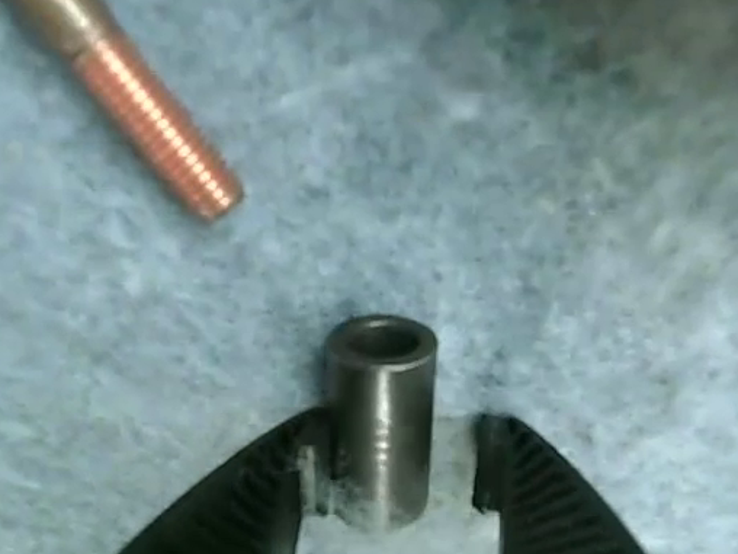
Say how far the sleeve at pixel <381, 393> is from the surface at <284, 160>. Reply in plain English. That's roughly 39 mm.
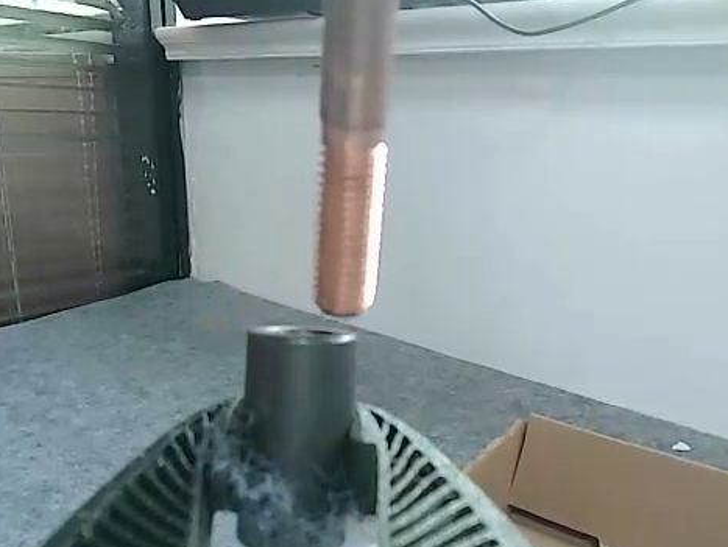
Say how far the bolt at pixel <351, 142> is from the dark sleeve at pixel <300, 409>. Reply in plain English. That's roughly 40 mm.
